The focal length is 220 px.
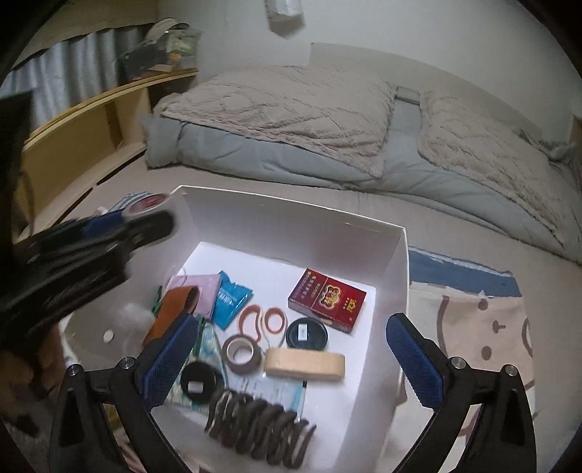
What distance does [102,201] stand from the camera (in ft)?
1.56

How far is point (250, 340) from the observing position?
0.23 m

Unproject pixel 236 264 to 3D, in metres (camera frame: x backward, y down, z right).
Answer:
(-0.336, 0.022, -0.086)

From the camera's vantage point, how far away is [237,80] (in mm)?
557

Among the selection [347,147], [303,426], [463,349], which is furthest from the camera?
[347,147]

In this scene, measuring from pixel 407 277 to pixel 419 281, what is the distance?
6.73 inches

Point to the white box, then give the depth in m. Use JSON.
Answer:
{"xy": [291, 218], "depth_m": 0.271}

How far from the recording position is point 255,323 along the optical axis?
0.27m

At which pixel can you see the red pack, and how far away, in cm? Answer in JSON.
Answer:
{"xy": [327, 300], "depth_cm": 27.1}

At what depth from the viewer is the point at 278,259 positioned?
337 millimetres

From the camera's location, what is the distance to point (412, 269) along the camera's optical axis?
13.26 inches

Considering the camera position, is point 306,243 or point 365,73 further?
point 365,73

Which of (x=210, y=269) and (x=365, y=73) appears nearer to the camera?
(x=210, y=269)

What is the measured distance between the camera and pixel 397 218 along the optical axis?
0.47 meters

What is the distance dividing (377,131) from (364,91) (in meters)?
0.19

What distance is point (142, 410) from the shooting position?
4.4 centimetres

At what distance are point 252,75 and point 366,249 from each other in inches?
28.28

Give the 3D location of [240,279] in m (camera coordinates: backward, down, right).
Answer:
(-0.318, 0.042, -0.075)

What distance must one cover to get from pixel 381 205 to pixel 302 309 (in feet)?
1.18
